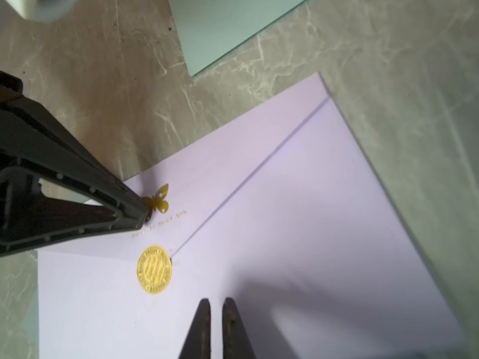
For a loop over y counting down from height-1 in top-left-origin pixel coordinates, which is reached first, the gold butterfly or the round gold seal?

the round gold seal

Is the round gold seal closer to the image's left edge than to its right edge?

yes

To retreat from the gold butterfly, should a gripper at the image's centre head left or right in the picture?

right

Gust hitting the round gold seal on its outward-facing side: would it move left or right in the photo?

right

